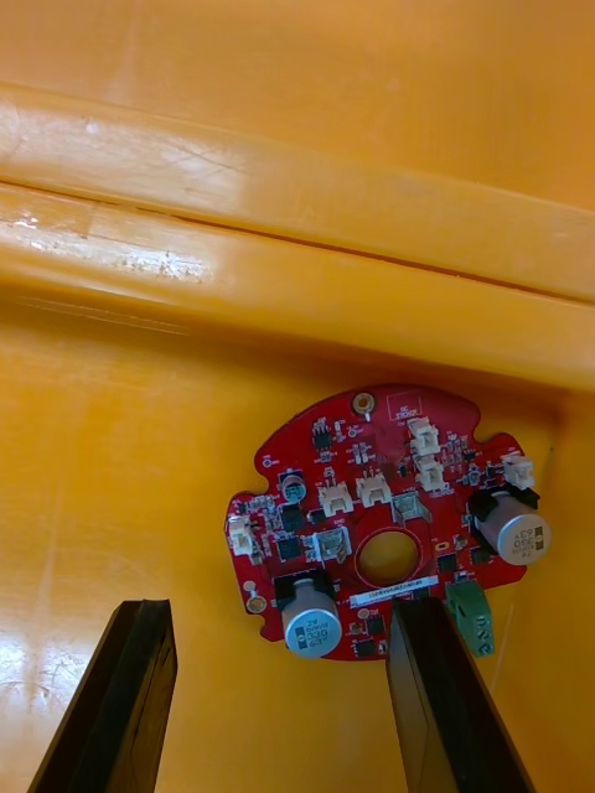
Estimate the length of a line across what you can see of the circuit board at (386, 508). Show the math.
Real size ≈ 9.3 cm
Edges: (240, 592), (512, 438)
Size in pixels = sqrt((512 - 240)^2 + (592 - 438)^2) = 313 px
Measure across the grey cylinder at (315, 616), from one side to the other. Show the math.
Real size ≈ 1.5 cm
Edges: (283, 623), (338, 612)
Size in pixels = sqrt((338 - 283)^2 + (623 - 612)^2) = 56 px
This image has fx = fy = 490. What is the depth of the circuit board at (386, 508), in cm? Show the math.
Depth = focal length * real size / size in pixels = 490 * 9.3 / 313 = 14.6 cm
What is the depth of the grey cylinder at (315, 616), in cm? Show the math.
Depth = focal length * real size / size in pixels = 490 * 1.5 / 56 = 13.1 cm
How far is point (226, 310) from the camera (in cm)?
8.2
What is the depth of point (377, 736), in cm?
16.0
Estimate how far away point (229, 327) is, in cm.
8.5
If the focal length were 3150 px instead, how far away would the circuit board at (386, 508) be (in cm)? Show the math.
Depth = focal length * real size / size in pixels = 3150 * 9.3 / 313 = 93.6 cm
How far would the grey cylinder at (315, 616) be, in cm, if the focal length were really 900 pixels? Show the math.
Depth = focal length * real size / size in pixels = 900 * 1.5 / 56 = 24.1 cm
